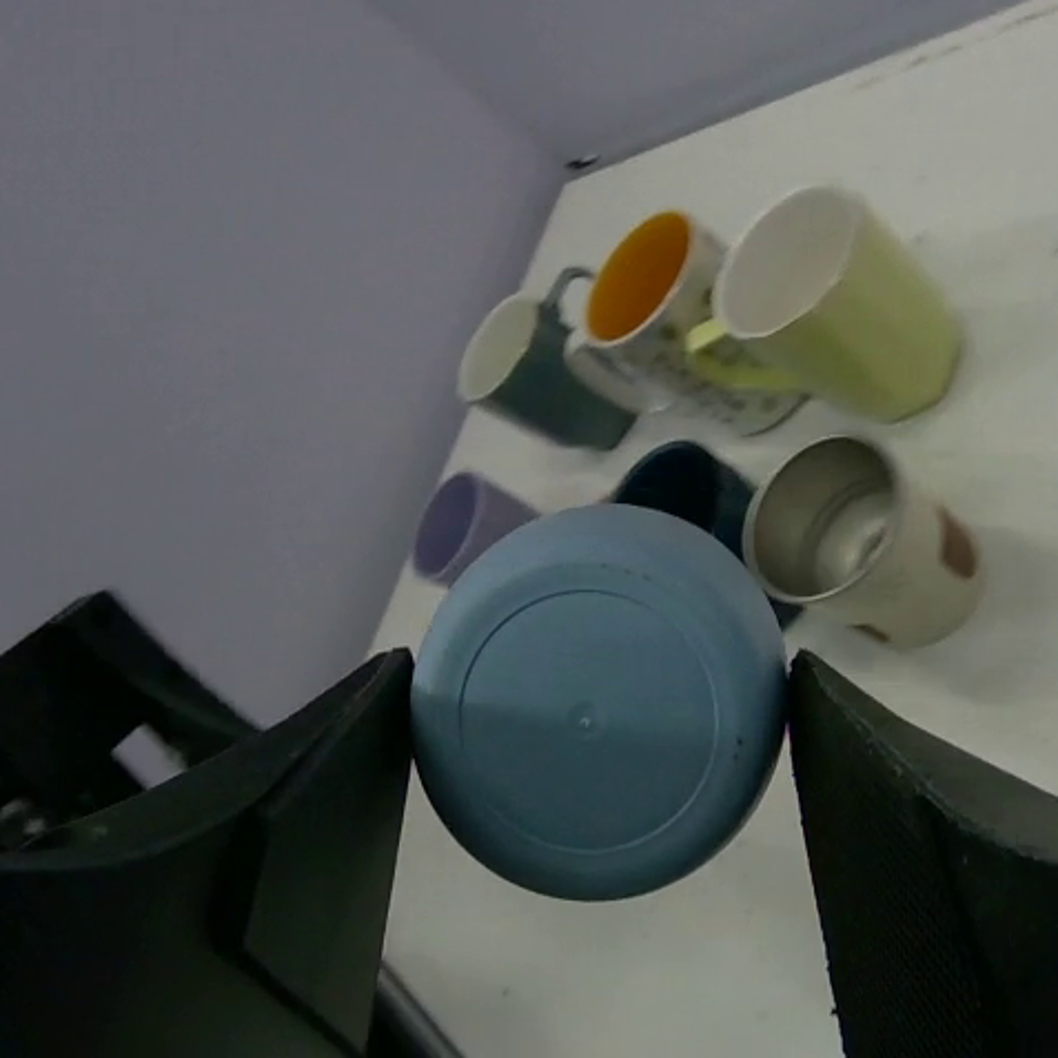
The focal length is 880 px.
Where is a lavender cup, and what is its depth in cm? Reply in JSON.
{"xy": [473, 513], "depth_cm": 58.5}
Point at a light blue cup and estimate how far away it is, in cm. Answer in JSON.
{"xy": [602, 670], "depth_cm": 12.1}
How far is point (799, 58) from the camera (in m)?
0.65
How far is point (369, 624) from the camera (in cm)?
86.7
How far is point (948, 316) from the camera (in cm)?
43.8
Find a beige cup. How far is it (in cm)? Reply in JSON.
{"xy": [848, 537], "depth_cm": 42.4}
